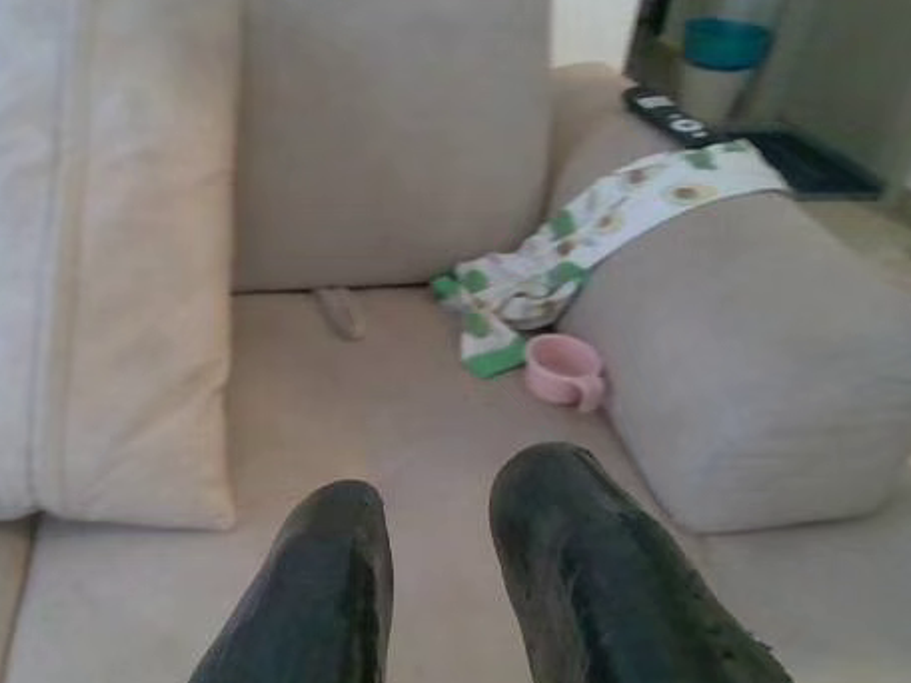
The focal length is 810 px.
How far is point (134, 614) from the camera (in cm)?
60.7
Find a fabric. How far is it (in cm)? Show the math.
Pixel: (506, 294)
Opposite edges: (462, 332), (748, 142)
Apparent span = sqrt((748 - 462)**2 + (332 - 142)**2) = 343 px
True span ~ 38.6 cm
Distance = focal length * true span / apparent span = 810 * 38.6 / 343 = 91.2 cm
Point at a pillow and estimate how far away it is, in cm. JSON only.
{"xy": [70, 374], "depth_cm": 61.6}
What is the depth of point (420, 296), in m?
0.951
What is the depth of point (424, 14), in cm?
86.3
